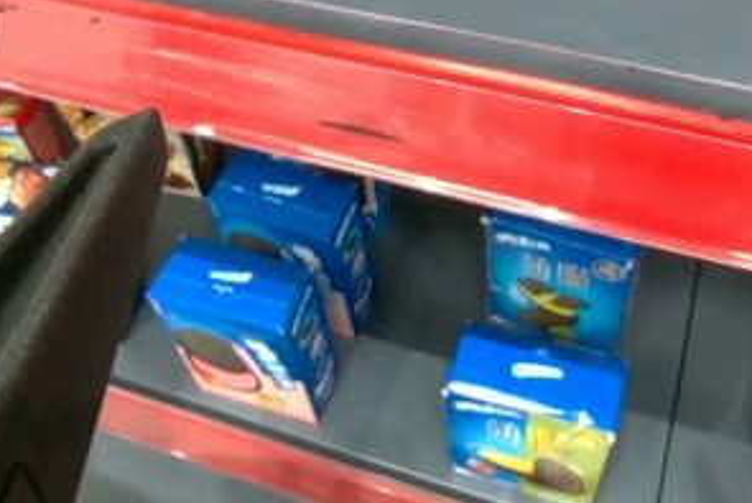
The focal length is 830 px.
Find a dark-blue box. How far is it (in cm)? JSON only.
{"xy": [534, 391], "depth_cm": 49.5}
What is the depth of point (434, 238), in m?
0.674
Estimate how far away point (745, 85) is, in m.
0.238
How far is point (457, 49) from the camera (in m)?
0.261
